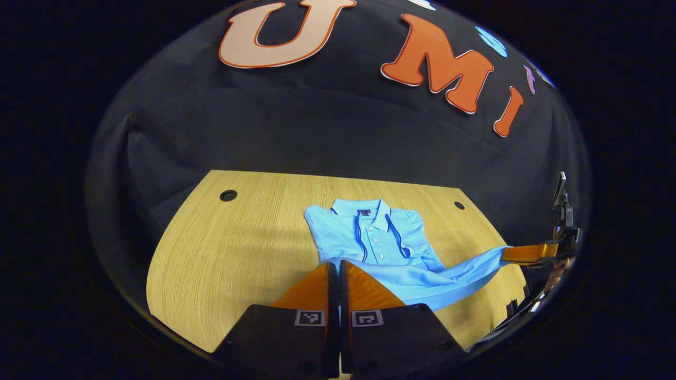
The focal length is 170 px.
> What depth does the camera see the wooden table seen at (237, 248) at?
31.5 cm
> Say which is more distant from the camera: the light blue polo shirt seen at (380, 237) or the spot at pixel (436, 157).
the spot at pixel (436, 157)
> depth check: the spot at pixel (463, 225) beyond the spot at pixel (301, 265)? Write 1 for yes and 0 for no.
1
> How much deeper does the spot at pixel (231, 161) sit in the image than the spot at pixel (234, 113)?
12.4 cm
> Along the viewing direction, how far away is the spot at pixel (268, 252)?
32.6 cm
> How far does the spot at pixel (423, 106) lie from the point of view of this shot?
36.5 cm
